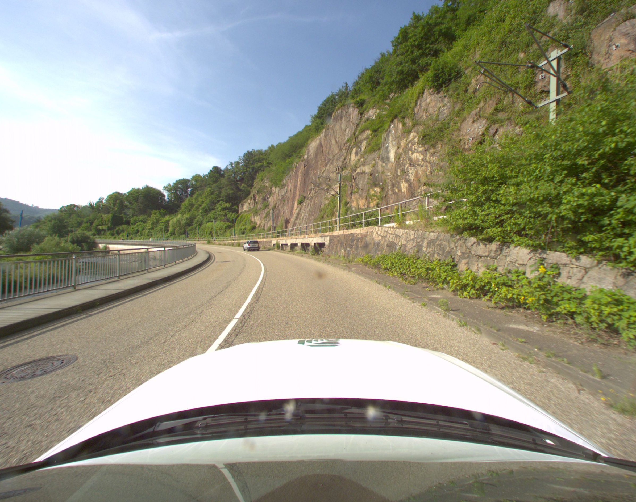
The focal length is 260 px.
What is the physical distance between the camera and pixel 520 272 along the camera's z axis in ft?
17.8

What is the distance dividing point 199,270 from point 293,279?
26.8ft

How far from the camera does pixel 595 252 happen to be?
415 centimetres

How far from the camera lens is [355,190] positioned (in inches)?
1272

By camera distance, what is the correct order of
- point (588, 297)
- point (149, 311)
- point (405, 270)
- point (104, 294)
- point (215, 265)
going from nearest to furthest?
point (588, 297) → point (149, 311) → point (104, 294) → point (405, 270) → point (215, 265)

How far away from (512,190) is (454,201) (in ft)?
10.4

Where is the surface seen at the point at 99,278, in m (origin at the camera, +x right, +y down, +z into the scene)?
(-8.11, 0.99, 9.49)

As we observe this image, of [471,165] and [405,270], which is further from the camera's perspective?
[405,270]

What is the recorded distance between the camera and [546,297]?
4.60m

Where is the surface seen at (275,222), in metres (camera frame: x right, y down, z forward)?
(-10.86, -7.19, 65.53)

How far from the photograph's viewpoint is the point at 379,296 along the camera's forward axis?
7167mm

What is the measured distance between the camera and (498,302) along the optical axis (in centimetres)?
523

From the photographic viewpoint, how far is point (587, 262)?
4.23m

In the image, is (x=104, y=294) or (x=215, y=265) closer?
(x=104, y=294)

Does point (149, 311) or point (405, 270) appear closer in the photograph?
point (149, 311)

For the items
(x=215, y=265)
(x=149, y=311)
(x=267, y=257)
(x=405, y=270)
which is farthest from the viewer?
(x=267, y=257)

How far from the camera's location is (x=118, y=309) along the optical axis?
6834 millimetres

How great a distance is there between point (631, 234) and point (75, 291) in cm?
1288

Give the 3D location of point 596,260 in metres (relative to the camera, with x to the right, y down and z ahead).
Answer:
(4.38, 0.15, 4.13)

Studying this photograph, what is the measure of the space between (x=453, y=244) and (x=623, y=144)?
175 inches

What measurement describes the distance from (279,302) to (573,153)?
20.7 ft

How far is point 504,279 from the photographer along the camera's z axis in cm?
532

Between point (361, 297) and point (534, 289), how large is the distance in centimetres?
366
